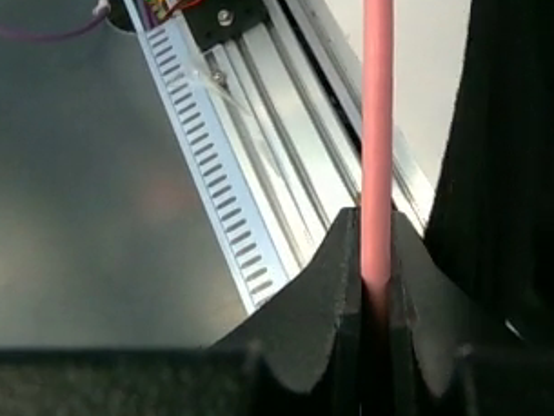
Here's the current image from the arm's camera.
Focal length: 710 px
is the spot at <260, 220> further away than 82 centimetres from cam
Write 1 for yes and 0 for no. 0
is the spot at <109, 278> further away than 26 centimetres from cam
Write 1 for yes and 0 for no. 1
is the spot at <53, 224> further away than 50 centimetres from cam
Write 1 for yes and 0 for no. 1
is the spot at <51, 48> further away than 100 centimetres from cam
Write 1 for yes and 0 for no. 0
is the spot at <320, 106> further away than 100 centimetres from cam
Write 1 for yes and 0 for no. 0
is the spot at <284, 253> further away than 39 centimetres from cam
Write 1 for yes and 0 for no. 1
